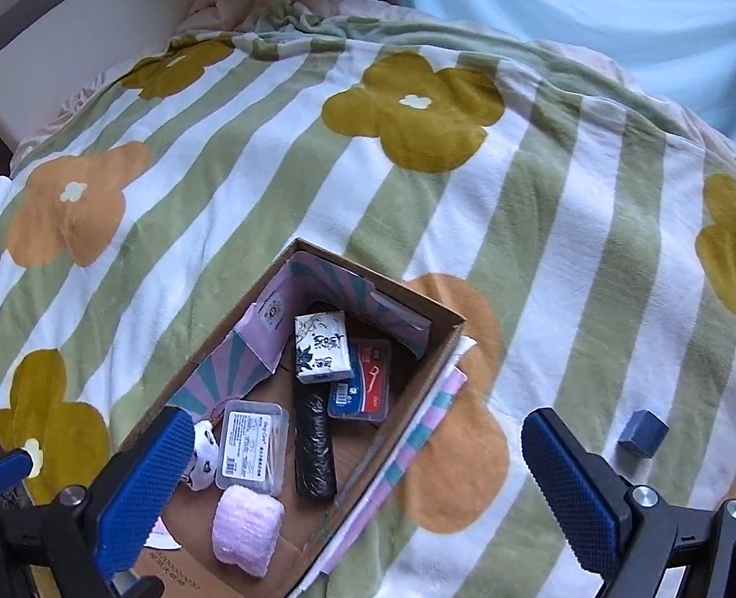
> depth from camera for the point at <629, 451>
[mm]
299 mm.
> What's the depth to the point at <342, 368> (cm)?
31.6 cm.
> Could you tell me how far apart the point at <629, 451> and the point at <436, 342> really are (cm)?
23.4 cm.
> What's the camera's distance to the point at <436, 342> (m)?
0.312 m.
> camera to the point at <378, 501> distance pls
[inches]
11.5 in.
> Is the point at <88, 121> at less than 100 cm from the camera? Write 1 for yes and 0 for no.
1
